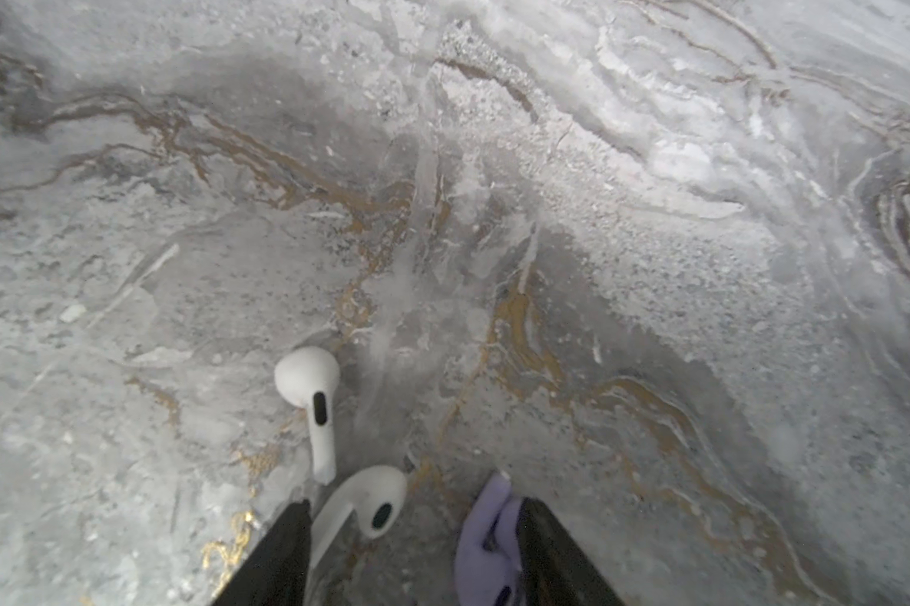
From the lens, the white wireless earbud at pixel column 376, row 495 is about 10.7 cm away.
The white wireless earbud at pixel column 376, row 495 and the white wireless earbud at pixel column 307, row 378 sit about 3.5 cm from each other.
